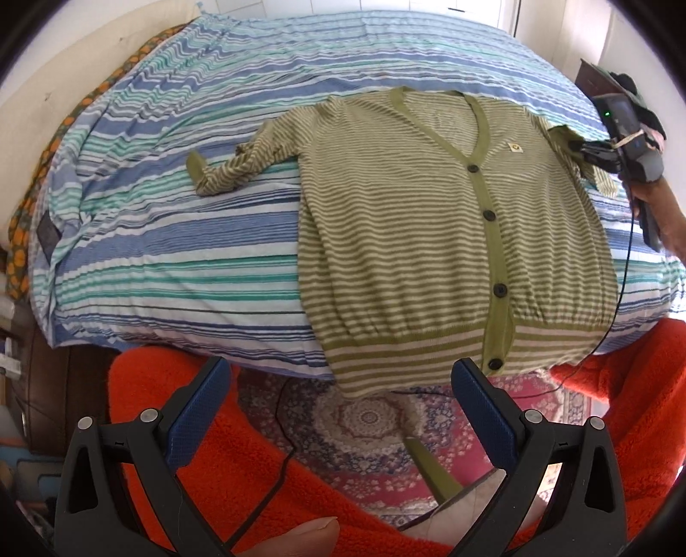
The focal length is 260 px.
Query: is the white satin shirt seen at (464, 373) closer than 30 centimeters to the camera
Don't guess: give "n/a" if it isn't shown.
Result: n/a
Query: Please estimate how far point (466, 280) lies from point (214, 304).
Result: 26 centimeters
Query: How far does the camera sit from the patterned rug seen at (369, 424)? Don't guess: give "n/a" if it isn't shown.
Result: 61 centimeters
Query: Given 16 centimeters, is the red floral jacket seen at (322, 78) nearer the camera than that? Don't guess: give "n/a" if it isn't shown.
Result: n/a
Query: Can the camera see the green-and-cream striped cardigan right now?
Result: yes
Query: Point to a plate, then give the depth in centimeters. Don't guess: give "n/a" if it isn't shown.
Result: n/a
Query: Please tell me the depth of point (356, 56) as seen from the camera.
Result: 50 centimeters
